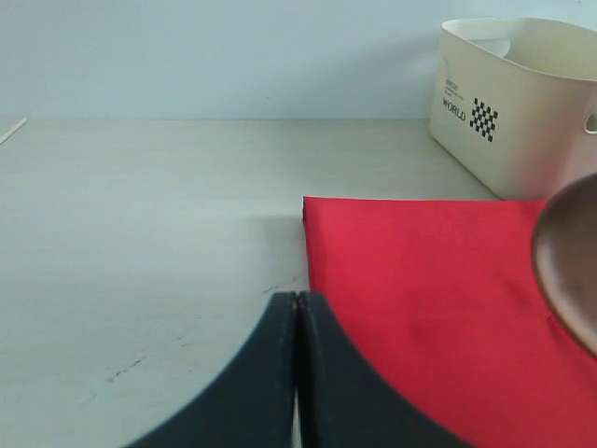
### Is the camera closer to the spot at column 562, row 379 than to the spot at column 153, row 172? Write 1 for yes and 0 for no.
1

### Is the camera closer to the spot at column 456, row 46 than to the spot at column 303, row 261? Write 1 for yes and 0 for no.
0

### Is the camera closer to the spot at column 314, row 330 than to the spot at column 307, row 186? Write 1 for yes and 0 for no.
1

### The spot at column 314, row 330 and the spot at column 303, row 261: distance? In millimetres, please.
approximately 310 millimetres

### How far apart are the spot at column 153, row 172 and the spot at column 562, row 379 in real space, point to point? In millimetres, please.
approximately 437 millimetres

